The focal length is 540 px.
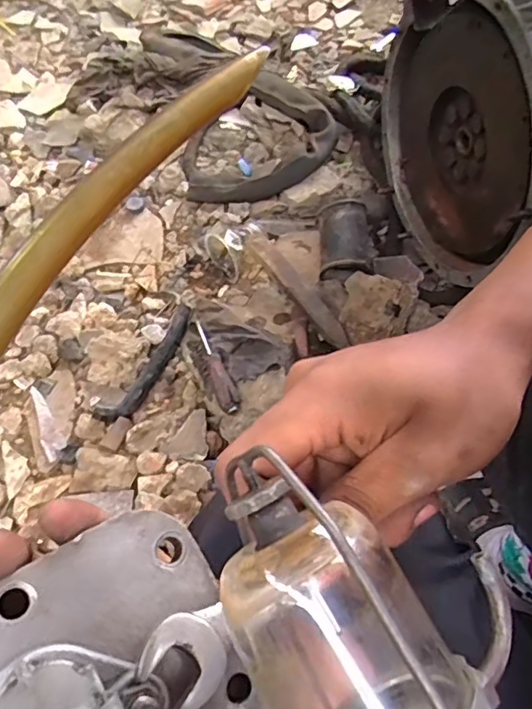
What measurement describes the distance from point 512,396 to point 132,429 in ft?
2.112

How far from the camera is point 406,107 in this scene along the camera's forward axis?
0.811 meters

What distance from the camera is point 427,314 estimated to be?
0.817 metres

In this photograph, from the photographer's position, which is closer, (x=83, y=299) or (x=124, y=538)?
(x=124, y=538)

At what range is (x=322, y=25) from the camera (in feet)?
3.775

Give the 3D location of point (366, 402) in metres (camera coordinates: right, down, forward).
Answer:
(0.037, 0.017, 0.195)

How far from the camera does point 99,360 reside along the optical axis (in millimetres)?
827

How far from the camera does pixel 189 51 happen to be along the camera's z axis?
1.100 m

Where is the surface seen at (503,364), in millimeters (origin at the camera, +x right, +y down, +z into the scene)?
(95, 4, 210)

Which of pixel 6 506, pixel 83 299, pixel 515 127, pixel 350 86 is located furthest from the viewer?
pixel 350 86

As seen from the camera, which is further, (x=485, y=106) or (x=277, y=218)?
(x=277, y=218)

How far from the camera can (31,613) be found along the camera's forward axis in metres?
0.169

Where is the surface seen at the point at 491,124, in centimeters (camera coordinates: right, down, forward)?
(25.8, -26.4, 59.3)

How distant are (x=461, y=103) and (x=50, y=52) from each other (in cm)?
101.7

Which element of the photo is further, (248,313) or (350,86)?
(350,86)

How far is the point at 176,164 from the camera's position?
3.319 feet

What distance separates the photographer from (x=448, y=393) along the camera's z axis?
0.642ft

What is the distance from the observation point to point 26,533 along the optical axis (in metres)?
0.728

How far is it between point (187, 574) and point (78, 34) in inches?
53.65

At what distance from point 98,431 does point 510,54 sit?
694mm

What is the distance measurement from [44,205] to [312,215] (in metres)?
0.499

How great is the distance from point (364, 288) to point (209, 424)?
0.312 metres

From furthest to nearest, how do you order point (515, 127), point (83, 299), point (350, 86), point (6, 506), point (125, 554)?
point (350, 86), point (83, 299), point (6, 506), point (515, 127), point (125, 554)
